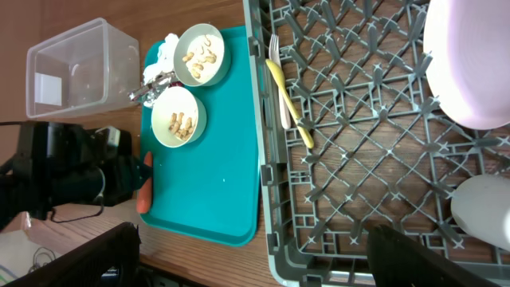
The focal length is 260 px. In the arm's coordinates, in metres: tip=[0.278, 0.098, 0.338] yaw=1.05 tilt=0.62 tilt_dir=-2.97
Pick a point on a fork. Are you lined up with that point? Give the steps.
Fork: pixel (275, 40)
Going straight down, the gripper lands at: (344, 171)
Offset right in the picture ≈ -0.106 m
Offset up in the picture ≈ 0.216 m
Picture right, in the arm's axes = (cos(yaw), sin(yaw)) = (cos(1.05), sin(1.05)) = (0.498, 0.867)
Picture up, in the arm's axes = (-sin(yaw), cos(yaw)) = (-0.867, 0.498)
Move = offset right · picture right + offset up · picture up = -0.106 · (0.498, 0.867) + 0.216 · (-0.867, 0.498) = (-0.240, 0.016) m
Goal = tip + move = (0.278, 0.098) + (-0.240, 0.016) = (0.038, 0.114) m
Distance to move = √((-0.240)² + 0.016²) = 0.241 m
Lined up (within 0.02 m)? 0.241 ≥ 0.02, so no
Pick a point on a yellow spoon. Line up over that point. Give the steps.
Yellow spoon: pixel (276, 72)
Going straight down, the gripper lands at: (344, 171)
Offset right in the picture ≈ -0.093 m
Offset up in the picture ≈ 0.153 m
Picture right, in the arm's axes = (cos(yaw), sin(yaw)) = (cos(1.05), sin(1.05)) = (0.498, 0.867)
Picture up, in the arm's axes = (-sin(yaw), cos(yaw)) = (-0.867, 0.498)
Move = offset right · picture right + offset up · picture up = -0.093 · (0.498, 0.867) + 0.153 · (-0.867, 0.498) = (-0.179, -0.004) m
Goal = tip + move = (0.278, 0.098) + (-0.179, -0.004) = (0.099, 0.094) m
Distance to move = √((-0.179)² + (-0.004)²) = 0.179 m
Lined up before moving (within 0.02 m)? 0.179 ≥ 0.02, so no
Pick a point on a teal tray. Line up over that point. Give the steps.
Teal tray: pixel (204, 207)
Going straight down, the gripper lands at: (344, 171)
Offset right in the picture ≈ -0.269 m
Offset up in the picture ≈ -0.084 m
Picture right, in the arm's axes = (cos(yaw), sin(yaw)) = (cos(1.05), sin(1.05)) = (0.498, 0.867)
Picture up, in the arm's axes = (-sin(yaw), cos(yaw)) = (-0.867, 0.498)
Move = offset right · picture right + offset up · picture up = -0.269 · (0.498, 0.867) + (-0.084) · (-0.867, 0.498) = (-0.061, -0.275) m
Goal = tip + move = (0.278, 0.098) + (-0.061, -0.275) = (0.217, -0.177) m
Distance to move = √((-0.061)² + (-0.275)²) = 0.282 m
Lined up before moving (within 0.02 m)? 0.282 ≥ 0.02, so no
